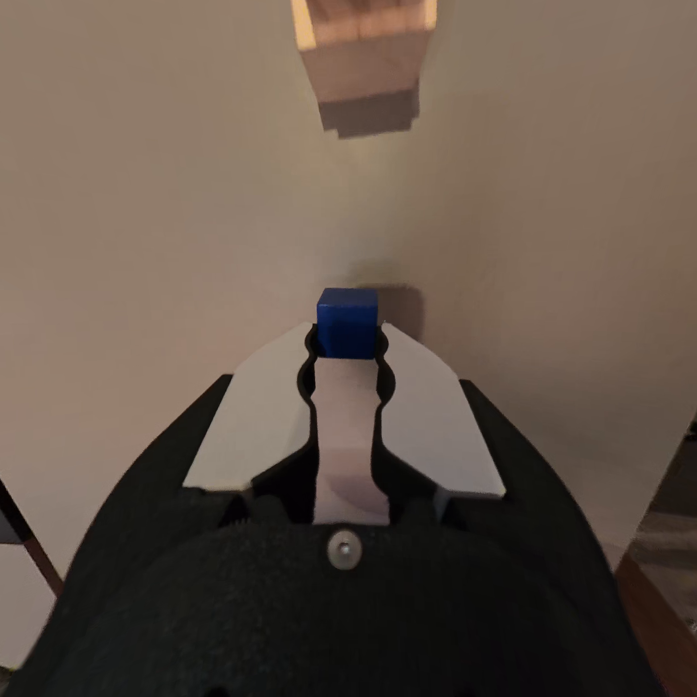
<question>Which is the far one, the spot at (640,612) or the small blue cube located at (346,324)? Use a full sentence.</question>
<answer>Checking the spot at (640,612) against the small blue cube located at (346,324), the farther from the camera turns out to be the spot at (640,612).</answer>
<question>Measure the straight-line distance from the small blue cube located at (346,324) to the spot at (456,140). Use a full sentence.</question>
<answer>The distance separating the small blue cube located at (346,324) and the spot at (456,140) is roughly 4.9 inches.</answer>
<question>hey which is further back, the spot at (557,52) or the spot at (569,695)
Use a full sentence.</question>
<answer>Of the two, the spot at (557,52) and the spot at (569,695), the farther is the spot at (557,52).</answer>
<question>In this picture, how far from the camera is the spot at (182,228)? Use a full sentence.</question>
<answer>Along the camera's viewing axis, the spot at (182,228) is 7.1 inches out.</answer>
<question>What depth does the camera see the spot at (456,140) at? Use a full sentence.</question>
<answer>The distance from the camera to the spot at (456,140) is 6.2 inches.</answer>
